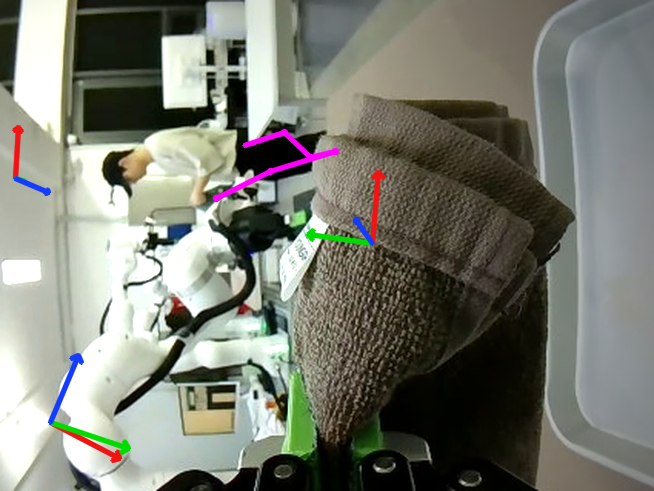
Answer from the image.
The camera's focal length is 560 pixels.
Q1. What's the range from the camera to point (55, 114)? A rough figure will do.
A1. About 4830 mm.

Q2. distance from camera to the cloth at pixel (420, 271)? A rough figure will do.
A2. About 119 mm.

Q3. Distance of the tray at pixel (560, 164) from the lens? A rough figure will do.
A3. About 441 mm.

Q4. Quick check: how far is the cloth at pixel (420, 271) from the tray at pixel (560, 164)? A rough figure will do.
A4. About 375 mm.

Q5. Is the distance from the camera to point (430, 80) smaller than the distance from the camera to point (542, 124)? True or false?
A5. False.

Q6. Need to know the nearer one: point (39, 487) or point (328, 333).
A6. Point (328, 333).

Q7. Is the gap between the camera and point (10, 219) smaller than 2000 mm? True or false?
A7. False.

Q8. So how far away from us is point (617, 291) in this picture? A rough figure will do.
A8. About 398 mm.

